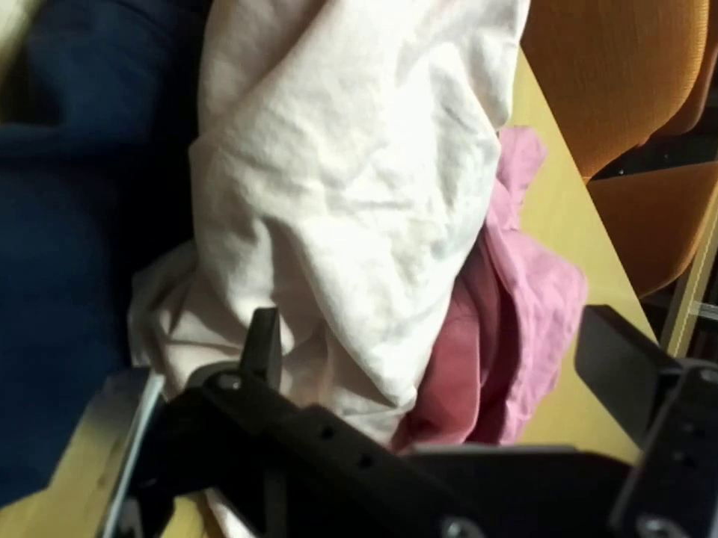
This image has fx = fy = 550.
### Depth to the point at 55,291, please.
That's 0.193 m.

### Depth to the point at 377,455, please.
That's 0.086 m.

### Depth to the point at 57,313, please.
That's 0.195 m.

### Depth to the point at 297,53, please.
That's 0.166 m.

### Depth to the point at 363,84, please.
That's 0.181 m.

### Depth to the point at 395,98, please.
That's 0.196 m.

